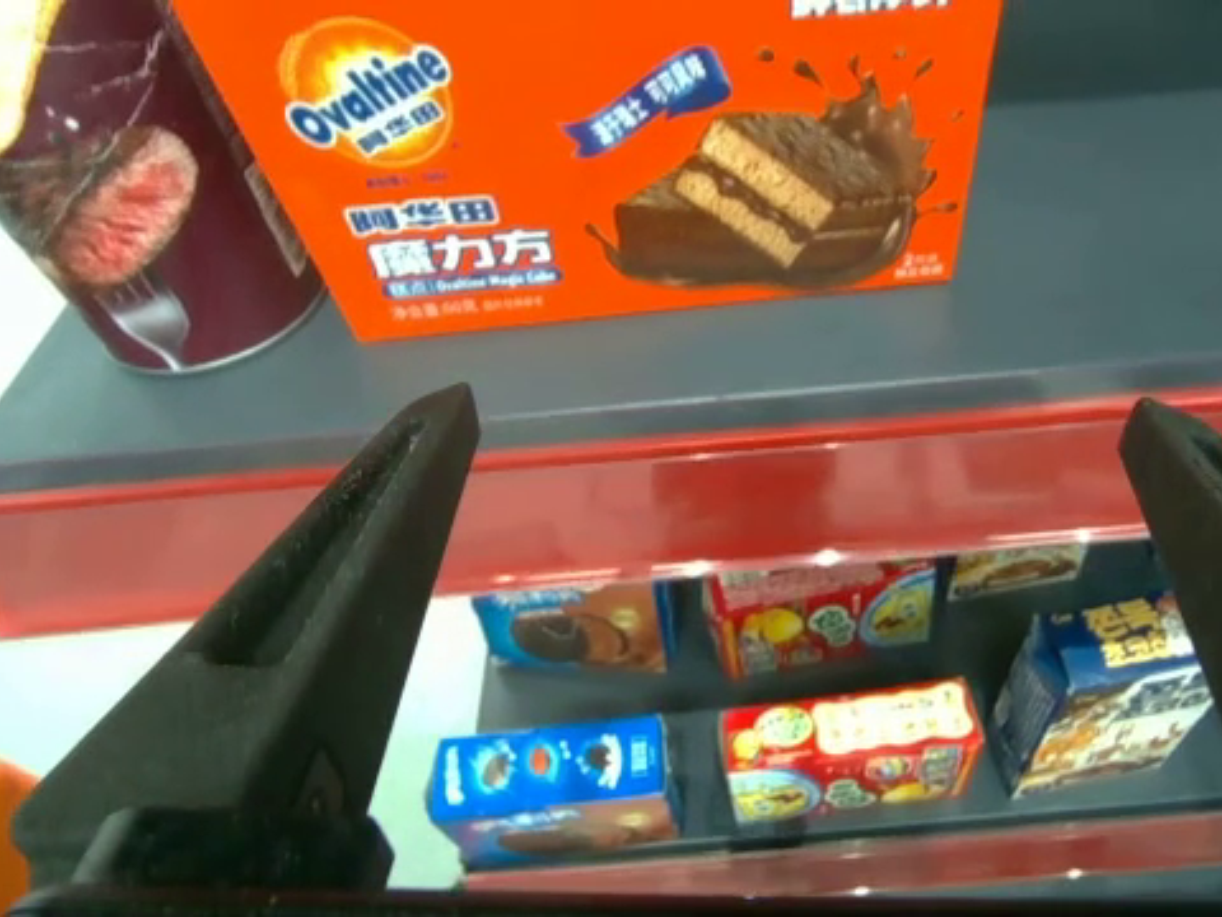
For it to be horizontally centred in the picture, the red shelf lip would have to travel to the right.
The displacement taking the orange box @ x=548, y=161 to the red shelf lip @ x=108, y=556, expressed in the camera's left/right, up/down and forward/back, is 118 millimeters to the left, 95 millimeters down and 18 millimeters forward.
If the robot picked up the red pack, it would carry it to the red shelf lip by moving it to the left in the frame.
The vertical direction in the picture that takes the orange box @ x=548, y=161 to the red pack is down.
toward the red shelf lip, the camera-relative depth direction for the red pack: closer
